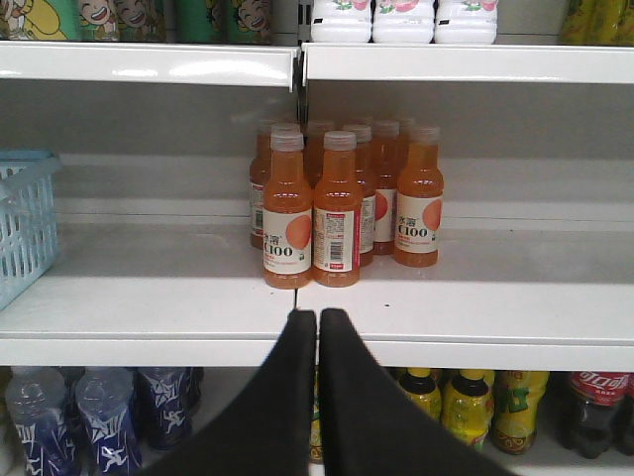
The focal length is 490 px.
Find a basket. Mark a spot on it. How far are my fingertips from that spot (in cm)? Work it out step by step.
Where the fingertips would meet: at (315, 346), depth: about 12.0 cm
Basket: at (27, 215), depth: about 59.4 cm
Ahead = object depth - fingertip depth = 59.4 - 12.0 = 47.4 cm
Right of the fingertips: about -34.5 cm
Down from the fingertips: about -4.0 cm
Distance = sqrt(ahead^2 + right^2 + down^2) = sqrt(47.4^2 + (-34.5)^2 + (-4.0)^2) = 58.8 cm
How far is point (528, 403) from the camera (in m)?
0.72
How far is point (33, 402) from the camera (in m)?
0.62
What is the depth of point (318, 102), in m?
0.79
